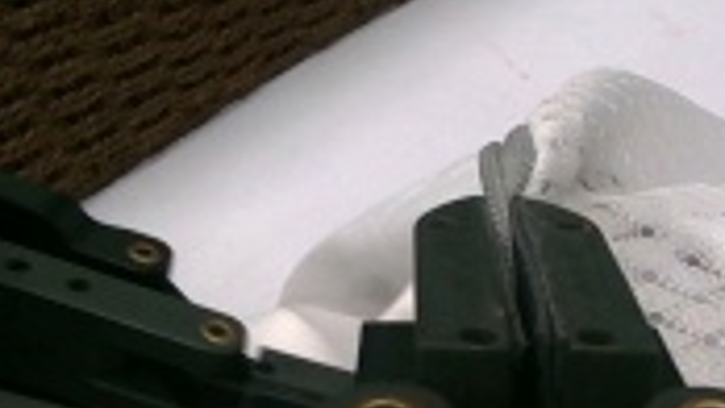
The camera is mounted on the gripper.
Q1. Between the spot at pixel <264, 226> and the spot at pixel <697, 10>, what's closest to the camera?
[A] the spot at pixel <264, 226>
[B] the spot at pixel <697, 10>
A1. A

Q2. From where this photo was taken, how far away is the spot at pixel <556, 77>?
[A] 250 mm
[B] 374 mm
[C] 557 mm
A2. B

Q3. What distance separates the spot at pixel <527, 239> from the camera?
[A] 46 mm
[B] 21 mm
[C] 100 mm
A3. C

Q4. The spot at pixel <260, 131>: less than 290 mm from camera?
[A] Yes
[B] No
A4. B

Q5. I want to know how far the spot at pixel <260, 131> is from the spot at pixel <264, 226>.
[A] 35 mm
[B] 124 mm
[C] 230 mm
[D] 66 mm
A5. D

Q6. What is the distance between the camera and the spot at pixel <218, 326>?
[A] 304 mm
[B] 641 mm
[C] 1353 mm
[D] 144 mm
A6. D

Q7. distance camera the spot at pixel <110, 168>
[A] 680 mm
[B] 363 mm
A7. B

